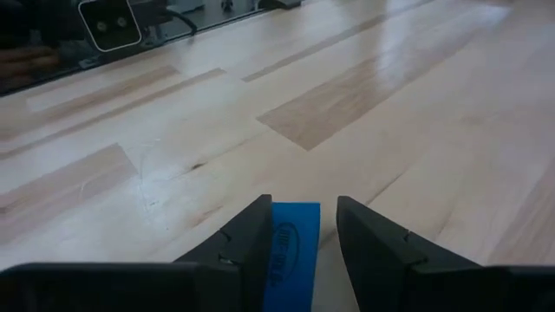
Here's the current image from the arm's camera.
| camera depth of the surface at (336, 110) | 0.183 meters. |
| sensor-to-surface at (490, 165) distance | 0.137 meters. |
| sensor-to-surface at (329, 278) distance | 0.101 meters. |
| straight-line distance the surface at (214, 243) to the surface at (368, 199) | 0.081 meters. |
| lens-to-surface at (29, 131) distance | 0.189 meters. |
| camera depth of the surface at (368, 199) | 0.127 meters. |
